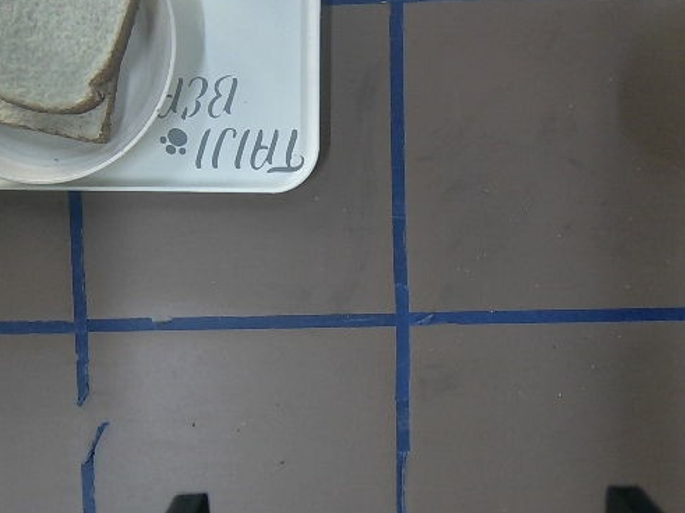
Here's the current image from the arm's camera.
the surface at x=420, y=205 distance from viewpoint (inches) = 19
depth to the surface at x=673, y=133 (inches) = 19
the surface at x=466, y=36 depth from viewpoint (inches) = 19
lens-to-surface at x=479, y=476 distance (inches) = 19
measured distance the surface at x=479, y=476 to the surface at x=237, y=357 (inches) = 8
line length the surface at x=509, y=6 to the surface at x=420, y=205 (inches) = 6
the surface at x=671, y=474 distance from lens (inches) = 19
